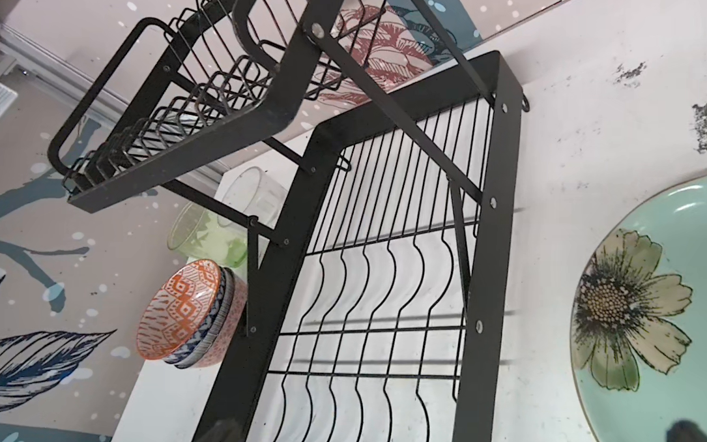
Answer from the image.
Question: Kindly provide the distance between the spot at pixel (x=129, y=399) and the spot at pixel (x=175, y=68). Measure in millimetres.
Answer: My estimate is 515 mm.

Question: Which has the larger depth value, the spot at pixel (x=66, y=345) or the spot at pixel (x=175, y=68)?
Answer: That would be the spot at pixel (x=66, y=345).

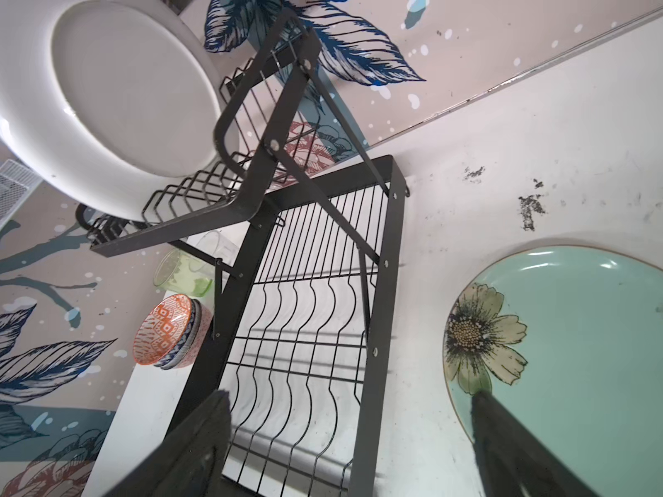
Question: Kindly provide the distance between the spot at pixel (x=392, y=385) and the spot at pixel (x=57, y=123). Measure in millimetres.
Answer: My estimate is 361 mm.

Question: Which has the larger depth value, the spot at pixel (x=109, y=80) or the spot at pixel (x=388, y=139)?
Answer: That would be the spot at pixel (x=388, y=139).

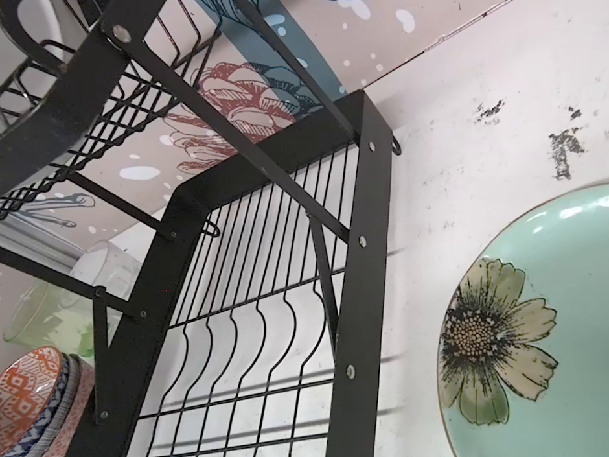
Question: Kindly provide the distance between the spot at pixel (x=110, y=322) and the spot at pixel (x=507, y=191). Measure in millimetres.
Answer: My estimate is 411 mm.

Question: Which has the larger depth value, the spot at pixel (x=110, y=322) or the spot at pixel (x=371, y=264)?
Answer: That would be the spot at pixel (x=110, y=322).

